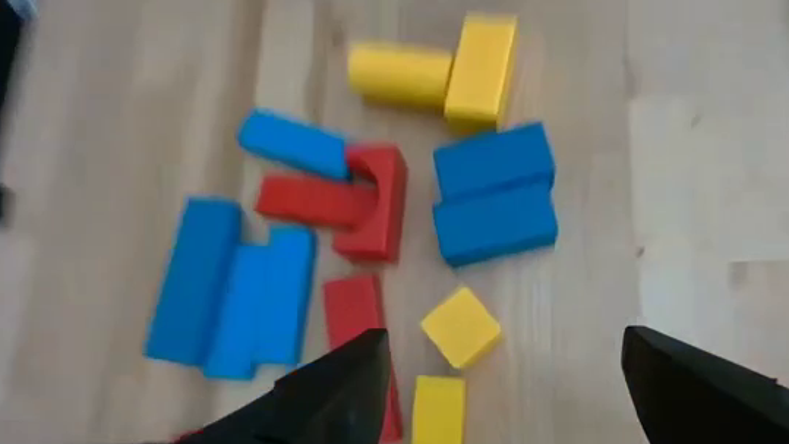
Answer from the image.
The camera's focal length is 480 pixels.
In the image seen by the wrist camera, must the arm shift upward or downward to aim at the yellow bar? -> Down.
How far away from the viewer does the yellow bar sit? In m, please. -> About 0.236 metres.
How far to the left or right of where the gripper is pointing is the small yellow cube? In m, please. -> 0.012 metres to the left.
